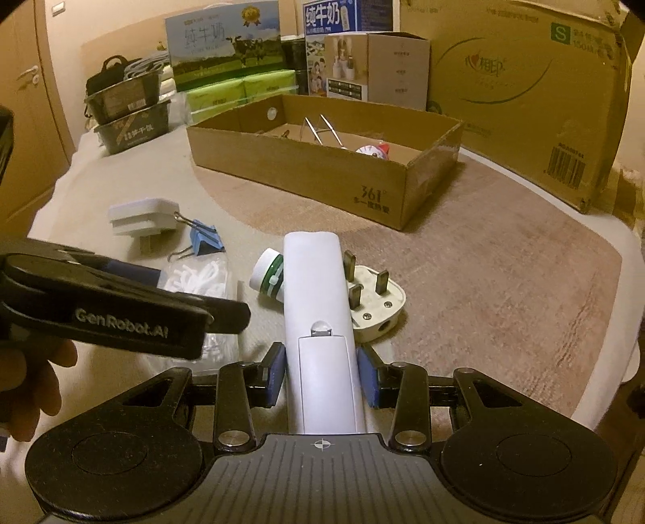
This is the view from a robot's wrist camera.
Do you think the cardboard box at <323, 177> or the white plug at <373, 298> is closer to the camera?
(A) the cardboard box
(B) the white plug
B
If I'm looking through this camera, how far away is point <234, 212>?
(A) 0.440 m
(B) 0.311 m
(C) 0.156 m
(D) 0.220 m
B
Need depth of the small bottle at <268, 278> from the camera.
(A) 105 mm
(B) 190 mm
B
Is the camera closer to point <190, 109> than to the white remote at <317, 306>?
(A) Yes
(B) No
B
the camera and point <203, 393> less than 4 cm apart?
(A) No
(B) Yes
A
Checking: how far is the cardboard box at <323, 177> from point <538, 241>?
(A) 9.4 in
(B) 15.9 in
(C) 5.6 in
A
